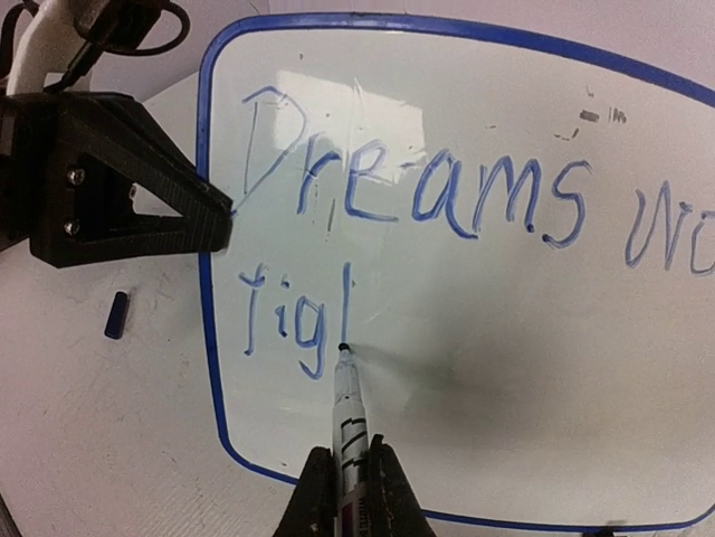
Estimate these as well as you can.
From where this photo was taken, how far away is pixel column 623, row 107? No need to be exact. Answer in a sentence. Its depth is about 4 inches.
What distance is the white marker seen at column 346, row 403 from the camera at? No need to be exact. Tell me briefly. 4 inches, roughly.
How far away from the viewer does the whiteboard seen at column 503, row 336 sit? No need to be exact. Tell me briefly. Roughly 5 inches from the viewpoint.
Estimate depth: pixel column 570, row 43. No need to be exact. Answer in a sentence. The depth is 4 inches.
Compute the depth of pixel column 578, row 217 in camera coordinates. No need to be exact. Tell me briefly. Roughly 4 inches from the viewpoint.
